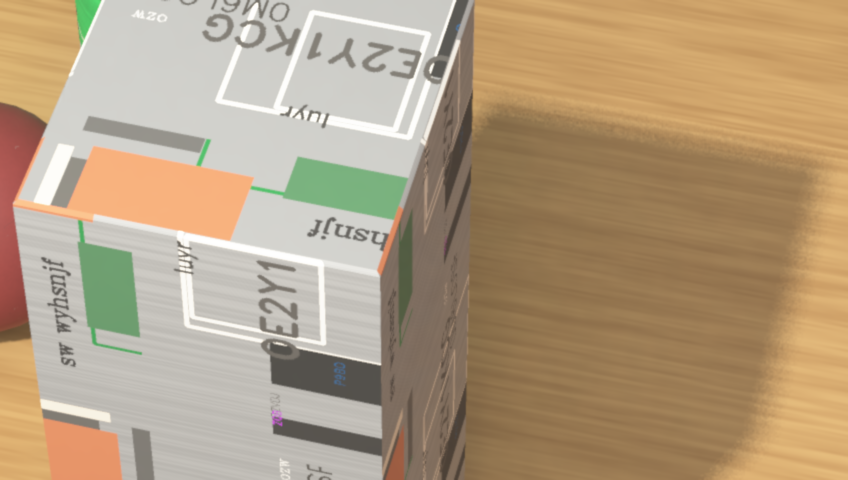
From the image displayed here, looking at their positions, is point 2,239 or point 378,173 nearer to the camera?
point 378,173

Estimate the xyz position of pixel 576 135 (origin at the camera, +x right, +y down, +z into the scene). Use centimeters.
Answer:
(3.9, -2.7, 85.9)

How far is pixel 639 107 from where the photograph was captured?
2.838ft

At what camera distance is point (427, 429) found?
26.96 inches

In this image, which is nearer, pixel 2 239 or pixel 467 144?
pixel 467 144

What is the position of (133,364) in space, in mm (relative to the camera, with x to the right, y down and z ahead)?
(-55, 24, 631)

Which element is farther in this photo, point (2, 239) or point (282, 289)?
point (2, 239)

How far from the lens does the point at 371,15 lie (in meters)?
0.63

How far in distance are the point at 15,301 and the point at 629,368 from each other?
0.15 metres

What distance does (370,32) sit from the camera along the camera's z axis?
0.63m

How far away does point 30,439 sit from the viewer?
2.612ft

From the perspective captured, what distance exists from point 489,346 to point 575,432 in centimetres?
3.3

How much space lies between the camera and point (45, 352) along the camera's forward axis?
0.64 m

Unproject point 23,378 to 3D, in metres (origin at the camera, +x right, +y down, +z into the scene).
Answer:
(-0.097, 0.034, 0.808)

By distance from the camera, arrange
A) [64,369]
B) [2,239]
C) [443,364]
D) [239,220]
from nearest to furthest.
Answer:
[239,220] < [64,369] < [443,364] < [2,239]

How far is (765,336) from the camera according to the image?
817 millimetres

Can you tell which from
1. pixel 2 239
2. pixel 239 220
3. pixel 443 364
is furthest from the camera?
pixel 2 239

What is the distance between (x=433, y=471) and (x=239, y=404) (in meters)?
0.08

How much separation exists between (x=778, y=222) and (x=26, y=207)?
0.29 m

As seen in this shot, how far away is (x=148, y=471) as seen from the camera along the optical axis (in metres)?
0.66

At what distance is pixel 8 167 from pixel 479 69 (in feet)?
0.49

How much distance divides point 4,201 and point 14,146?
0.01m

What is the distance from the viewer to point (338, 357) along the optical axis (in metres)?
0.61
